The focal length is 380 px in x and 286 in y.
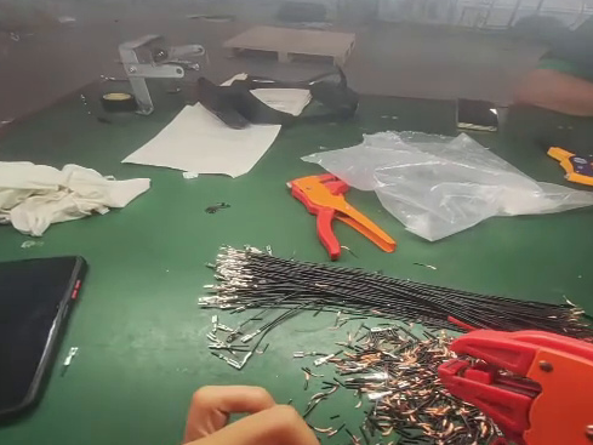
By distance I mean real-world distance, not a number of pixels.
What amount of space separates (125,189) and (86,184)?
1.67 inches

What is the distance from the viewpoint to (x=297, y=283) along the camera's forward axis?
0.34m

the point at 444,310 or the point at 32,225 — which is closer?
the point at 444,310

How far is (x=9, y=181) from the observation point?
41.3cm

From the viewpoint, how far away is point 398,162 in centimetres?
43.4

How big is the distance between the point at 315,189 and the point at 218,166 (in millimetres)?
156

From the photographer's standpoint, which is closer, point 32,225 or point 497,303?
point 497,303

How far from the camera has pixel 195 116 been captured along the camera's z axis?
0.66 metres

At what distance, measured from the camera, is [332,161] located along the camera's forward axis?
492 mm

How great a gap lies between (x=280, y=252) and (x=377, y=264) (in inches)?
3.91

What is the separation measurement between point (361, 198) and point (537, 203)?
0.21 meters

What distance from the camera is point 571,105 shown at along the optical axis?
2.224 feet

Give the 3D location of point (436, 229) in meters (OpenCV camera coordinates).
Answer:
(0.148, 0.010, 0.390)

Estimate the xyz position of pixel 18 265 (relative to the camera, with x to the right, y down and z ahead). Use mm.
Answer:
(-241, 51, 361)

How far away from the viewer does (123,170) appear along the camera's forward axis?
0.52 m

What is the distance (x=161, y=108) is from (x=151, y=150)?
0.22 meters

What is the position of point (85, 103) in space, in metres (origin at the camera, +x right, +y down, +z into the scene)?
(-0.337, -0.255, 0.672)

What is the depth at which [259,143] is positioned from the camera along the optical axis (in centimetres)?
58.8

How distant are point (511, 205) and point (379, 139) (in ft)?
0.63

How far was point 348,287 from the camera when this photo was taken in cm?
33.5
